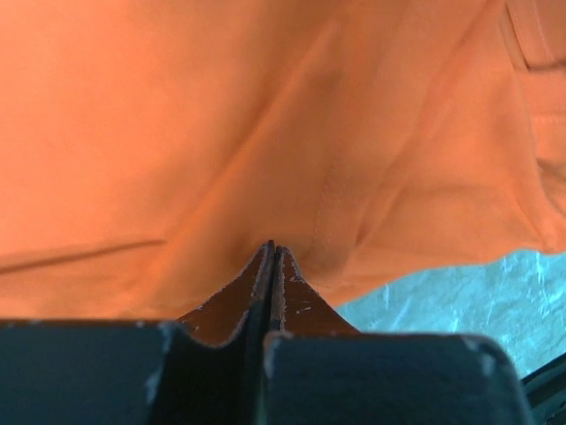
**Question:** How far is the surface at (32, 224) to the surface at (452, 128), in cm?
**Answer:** 16.3 centimeters

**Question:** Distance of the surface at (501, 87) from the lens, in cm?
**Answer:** 16.5 centimeters

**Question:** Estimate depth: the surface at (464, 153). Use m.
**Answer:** 0.169 meters

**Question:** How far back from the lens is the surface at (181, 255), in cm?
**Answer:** 14.9 centimeters

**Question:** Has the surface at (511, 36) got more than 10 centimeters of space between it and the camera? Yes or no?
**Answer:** yes

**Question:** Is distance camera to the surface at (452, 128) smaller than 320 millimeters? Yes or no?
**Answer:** yes

